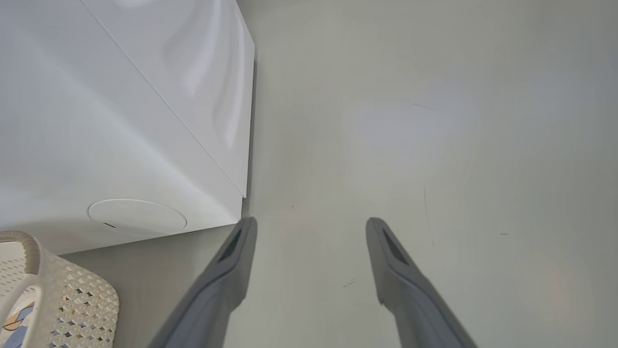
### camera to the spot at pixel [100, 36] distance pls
0.179m

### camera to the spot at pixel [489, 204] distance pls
0.299m

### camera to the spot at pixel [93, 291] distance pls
0.310m

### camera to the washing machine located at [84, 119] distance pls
0.185m

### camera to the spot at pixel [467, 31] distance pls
0.446m

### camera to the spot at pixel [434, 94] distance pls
0.396m

